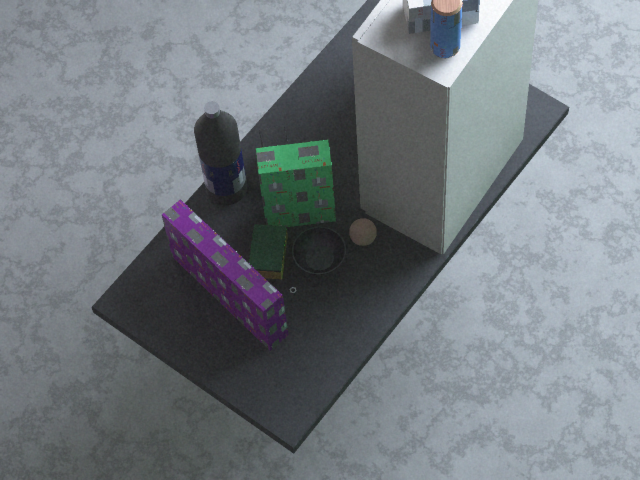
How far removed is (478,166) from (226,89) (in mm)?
1287

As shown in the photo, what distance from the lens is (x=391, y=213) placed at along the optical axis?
11.508 ft

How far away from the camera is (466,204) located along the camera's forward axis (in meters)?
3.492

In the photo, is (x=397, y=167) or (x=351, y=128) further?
(x=351, y=128)

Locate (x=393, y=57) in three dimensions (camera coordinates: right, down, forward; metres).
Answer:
(0.130, -0.322, 3.014)

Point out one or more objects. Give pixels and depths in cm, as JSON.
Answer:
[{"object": "box", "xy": [226, 275], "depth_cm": 332.0}, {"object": "can", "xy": [445, 27], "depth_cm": 292.3}]

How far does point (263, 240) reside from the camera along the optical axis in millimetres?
3515

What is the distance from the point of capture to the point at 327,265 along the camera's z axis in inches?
138.61

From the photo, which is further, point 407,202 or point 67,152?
point 67,152

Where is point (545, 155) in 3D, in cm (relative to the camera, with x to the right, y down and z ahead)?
(58.2, -21.8, 441.1)

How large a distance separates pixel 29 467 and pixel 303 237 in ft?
3.311

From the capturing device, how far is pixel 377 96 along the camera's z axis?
3.150 m

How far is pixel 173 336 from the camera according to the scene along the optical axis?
3464 millimetres

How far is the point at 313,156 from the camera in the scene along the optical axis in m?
3.385

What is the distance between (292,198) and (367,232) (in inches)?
6.71

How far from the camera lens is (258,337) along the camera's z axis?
135.43 inches

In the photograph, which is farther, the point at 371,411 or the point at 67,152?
the point at 67,152

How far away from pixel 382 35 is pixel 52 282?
155.8 centimetres
